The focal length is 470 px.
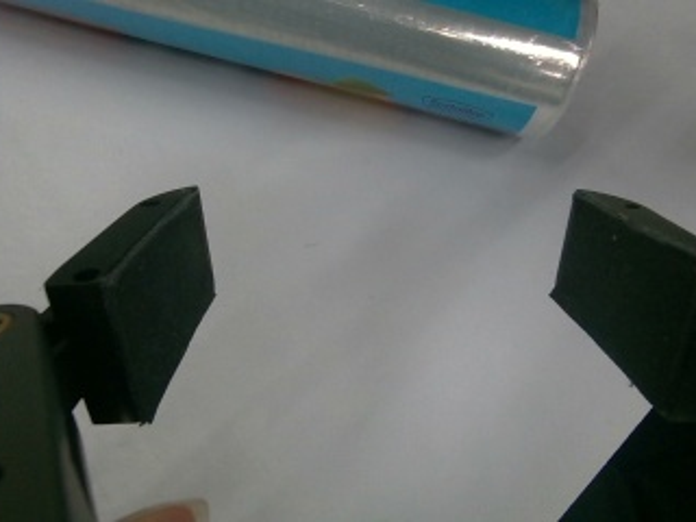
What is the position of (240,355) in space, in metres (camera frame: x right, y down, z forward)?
(-0.037, 0.033, 0.166)

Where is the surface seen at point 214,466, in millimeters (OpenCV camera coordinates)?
(-42, 65, 150)

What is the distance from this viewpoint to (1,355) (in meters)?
0.063

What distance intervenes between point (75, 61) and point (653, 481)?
28.7 centimetres

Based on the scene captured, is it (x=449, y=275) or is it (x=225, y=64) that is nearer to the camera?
(x=449, y=275)

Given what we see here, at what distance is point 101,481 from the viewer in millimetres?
144

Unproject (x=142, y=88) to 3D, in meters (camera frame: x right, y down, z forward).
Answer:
(-0.091, -0.076, 0.209)

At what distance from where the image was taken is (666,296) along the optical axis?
0.253 feet

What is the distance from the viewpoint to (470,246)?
0.642 ft

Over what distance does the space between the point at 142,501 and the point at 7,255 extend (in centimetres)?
9.9

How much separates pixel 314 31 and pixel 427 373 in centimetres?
13.8

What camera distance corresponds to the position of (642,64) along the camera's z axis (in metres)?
0.260

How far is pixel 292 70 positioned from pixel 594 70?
0.167 meters

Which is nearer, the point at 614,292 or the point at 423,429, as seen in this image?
the point at 614,292

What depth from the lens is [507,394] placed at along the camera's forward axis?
17.1 cm

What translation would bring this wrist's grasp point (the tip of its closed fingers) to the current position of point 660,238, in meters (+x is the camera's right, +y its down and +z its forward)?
(0.046, 0.001, -0.029)

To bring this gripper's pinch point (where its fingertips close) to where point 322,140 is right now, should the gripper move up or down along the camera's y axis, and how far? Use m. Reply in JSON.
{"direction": "up", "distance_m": 0.049}

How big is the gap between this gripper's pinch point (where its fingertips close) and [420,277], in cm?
8.3

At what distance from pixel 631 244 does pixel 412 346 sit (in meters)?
0.100

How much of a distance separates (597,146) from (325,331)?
16.5 centimetres

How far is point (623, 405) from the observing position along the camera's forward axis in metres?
0.175

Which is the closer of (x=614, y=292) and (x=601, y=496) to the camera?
(x=614, y=292)

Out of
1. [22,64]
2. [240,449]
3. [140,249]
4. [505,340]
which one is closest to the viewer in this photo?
[140,249]

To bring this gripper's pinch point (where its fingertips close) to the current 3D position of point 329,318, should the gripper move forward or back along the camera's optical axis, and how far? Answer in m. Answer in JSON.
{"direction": "forward", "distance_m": 0.068}

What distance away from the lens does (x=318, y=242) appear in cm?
18.8

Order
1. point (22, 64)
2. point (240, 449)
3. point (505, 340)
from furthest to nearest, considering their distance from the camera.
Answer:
point (22, 64)
point (505, 340)
point (240, 449)

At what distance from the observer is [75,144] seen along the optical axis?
7.61 inches
